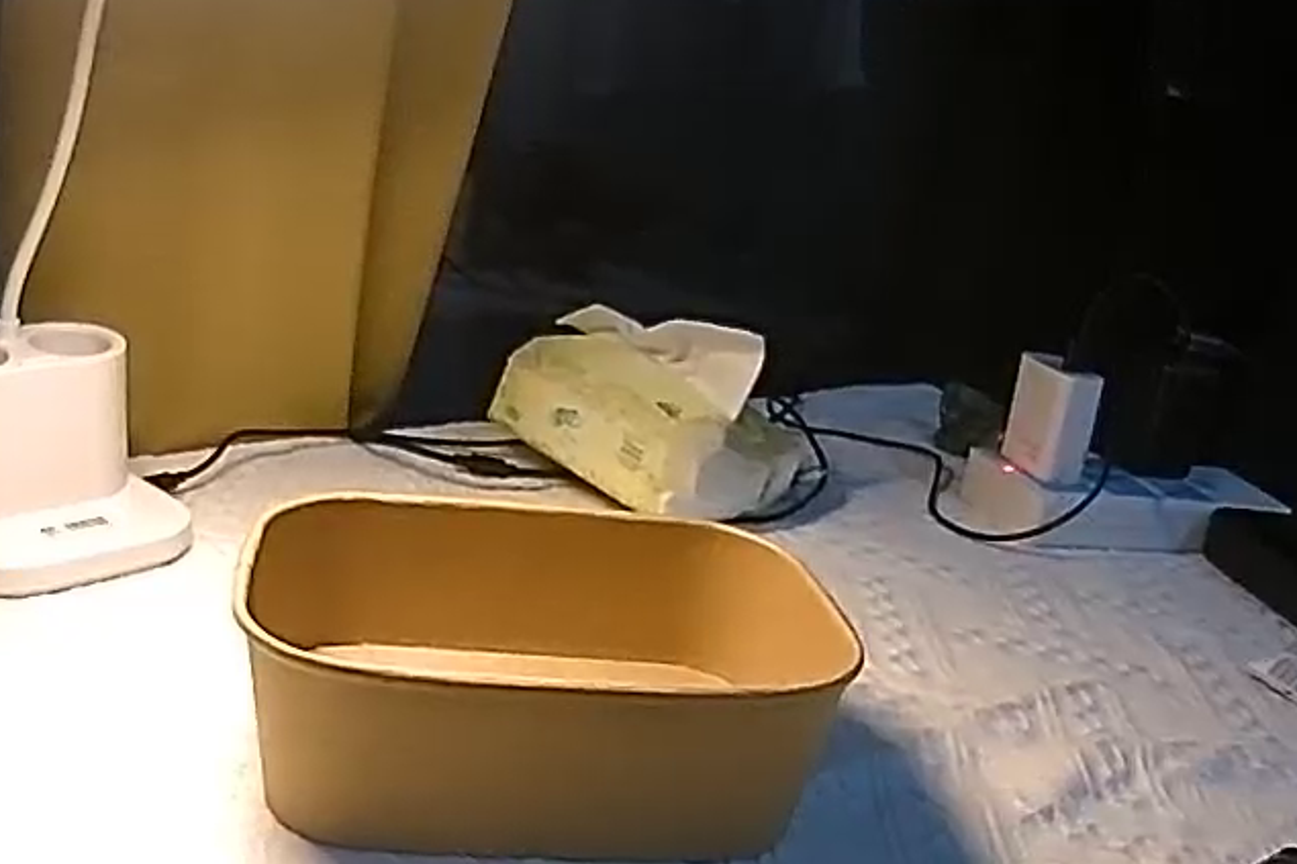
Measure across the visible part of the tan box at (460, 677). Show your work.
Actual size ≈ 14.1 cm
Edge pixels: (252, 663), (833, 704)
Size in the image = sqrt((833 - 252)^2 + (704 - 663)^2) = 582 px
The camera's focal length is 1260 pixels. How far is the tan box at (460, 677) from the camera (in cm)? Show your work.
Distance from the camera = focal length * actual size / size in the image = 1260 * 14.1 / 582 = 30.5 cm
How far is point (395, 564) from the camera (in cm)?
39.4
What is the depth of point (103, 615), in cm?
41.0
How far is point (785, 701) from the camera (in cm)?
30.0
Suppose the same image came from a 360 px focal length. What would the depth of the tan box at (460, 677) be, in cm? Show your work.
Distance from the camera = focal length * actual size / size in the image = 360 * 14.1 / 582 = 8.7 cm
